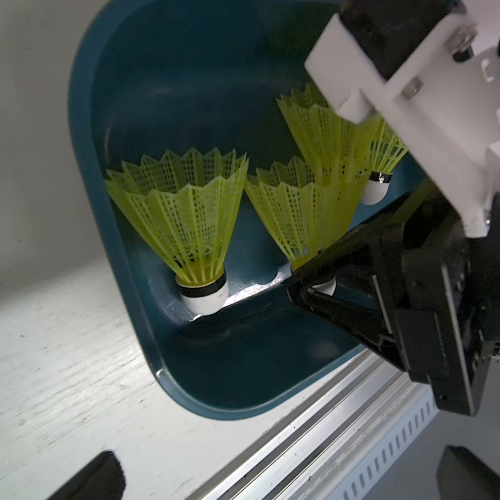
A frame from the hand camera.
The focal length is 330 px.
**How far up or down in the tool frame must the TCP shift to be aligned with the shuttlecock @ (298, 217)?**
up 0.038 metres

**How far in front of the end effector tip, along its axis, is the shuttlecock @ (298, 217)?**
about 0.102 metres

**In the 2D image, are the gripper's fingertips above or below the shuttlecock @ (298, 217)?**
below

